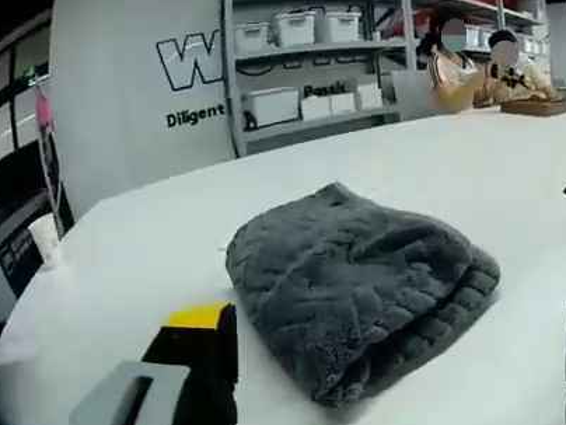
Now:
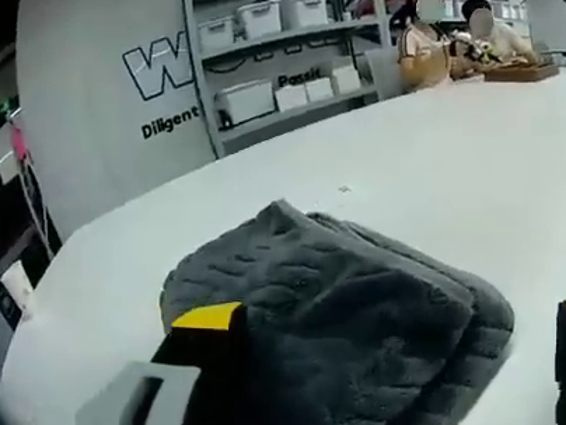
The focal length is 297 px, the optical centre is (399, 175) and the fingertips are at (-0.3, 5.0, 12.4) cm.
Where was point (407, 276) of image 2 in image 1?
[432, 226]
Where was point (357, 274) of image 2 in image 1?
[397, 226]
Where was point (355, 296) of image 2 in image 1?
[394, 239]
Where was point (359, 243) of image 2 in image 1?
[397, 211]
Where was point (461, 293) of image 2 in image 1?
[467, 243]
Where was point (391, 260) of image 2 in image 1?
[421, 218]
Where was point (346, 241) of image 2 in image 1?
[388, 210]
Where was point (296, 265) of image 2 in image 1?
[353, 221]
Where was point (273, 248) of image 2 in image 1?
[331, 214]
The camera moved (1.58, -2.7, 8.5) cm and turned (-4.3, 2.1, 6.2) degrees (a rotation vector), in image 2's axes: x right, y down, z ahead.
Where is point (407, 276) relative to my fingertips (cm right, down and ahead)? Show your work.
Same point in image 1: (432, 226)
Lens distortion: small
With the camera's turn undone = (432, 226) rotated by (4.3, -2.1, -6.2) degrees = (425, 200)
Parallax in y = 200 - 276 = -76 px
Pixels from centre = 200 - 175 = 25 px
Depth = (focal length * move down - pixels from centre * move ahead) / parallax = (297 * (-2.7) - 25 * 8.5) / (-76) = (-801.9 - 212.5) / (-76) = -1014.4 / (-76) = 13.3 cm
Right of the camera: about 0.4 cm
Down from the camera: about 4.7 cm
Offset = (right, down, depth) - fingertips = (0.4, 4.7, 13.3) - (-0.3, 5.0, 12.4) = (0.7, -0.3, 0.9) cm
Would the fingertips close on that exact spot? maybe
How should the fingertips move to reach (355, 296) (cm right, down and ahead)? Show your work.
Same point in image 1: (394, 239)
Lens distortion: too large to triangulate
Depth: about 12.9 cm
Right of the camera: about -2.1 cm
Down from the camera: about 5.6 cm
Offset = (right, down, depth) - fingertips = (-2.1, 5.6, 12.9) - (-0.3, 5.0, 12.4) = (-1.8, 0.6, 0.5) cm
Would the fingertips close on that exact spot? yes
